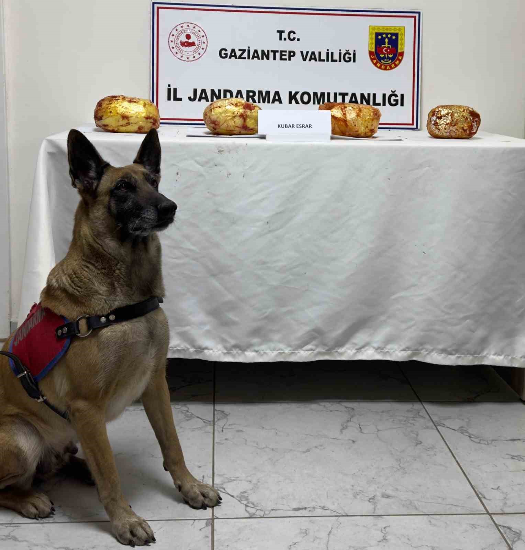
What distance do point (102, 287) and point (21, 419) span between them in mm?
372

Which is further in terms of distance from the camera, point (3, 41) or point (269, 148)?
point (3, 41)

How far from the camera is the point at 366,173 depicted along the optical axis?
2.11 meters

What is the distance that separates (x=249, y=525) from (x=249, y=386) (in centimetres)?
85

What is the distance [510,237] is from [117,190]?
4.23ft

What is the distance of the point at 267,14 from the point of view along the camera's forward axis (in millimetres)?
2689

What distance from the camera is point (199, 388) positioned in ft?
8.02

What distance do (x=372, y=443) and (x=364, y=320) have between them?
0.40 metres

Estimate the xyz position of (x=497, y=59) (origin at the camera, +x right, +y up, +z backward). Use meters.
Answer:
(0.96, 0.88, -2.78)

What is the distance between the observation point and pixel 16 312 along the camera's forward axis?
2861mm

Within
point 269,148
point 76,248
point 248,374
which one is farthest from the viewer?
point 248,374

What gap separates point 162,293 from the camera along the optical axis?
5.40 ft

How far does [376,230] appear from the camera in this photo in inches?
84.6

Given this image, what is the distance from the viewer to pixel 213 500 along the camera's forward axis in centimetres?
172

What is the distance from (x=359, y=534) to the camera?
161 centimetres

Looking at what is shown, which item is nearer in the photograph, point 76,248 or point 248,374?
point 76,248

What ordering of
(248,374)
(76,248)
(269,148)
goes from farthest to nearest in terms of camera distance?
1. (248,374)
2. (269,148)
3. (76,248)

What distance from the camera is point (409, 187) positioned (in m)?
2.13

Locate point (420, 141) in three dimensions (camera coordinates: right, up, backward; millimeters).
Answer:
(516, 438, -2227)

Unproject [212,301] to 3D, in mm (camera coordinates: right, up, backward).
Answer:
(-161, -85, -2195)

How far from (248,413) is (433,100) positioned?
1.50 m

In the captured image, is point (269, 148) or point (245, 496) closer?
point (245, 496)

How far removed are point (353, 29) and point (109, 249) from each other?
1655 millimetres
